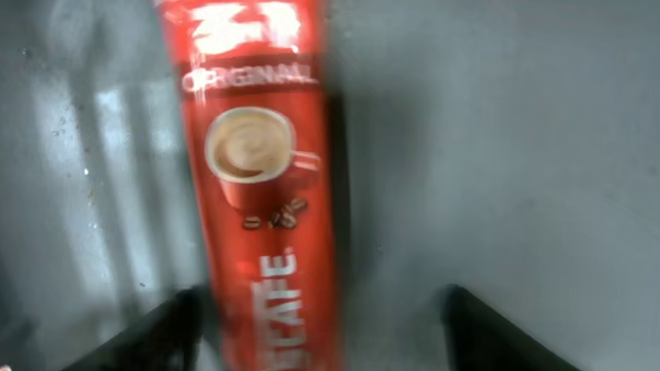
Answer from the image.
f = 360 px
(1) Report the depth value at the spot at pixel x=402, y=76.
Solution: Roughly 3.3 inches.
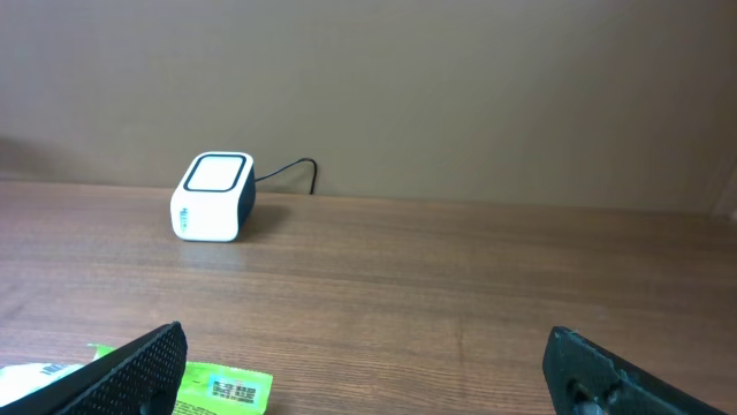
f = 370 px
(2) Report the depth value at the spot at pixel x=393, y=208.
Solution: Roughly 23.5 inches.
